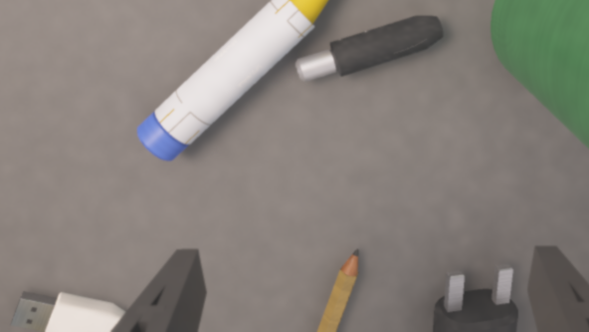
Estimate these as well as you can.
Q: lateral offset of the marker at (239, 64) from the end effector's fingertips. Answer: 0.041 metres left, approximately.
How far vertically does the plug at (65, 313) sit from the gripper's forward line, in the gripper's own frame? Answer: Jog 0.088 metres down.
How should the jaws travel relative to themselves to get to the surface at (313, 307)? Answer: Travel 0.021 metres left, 0.115 metres down and 0.089 metres forward.
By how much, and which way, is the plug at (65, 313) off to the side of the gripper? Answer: 0.108 metres left, more or less.
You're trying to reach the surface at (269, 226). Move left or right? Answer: I'm going with left.
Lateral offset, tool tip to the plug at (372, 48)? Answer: It comes to 0.003 metres right.
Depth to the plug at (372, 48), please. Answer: It's roughly 0.211 metres from the lens.
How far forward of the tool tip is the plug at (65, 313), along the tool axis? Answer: 0.063 metres ahead.
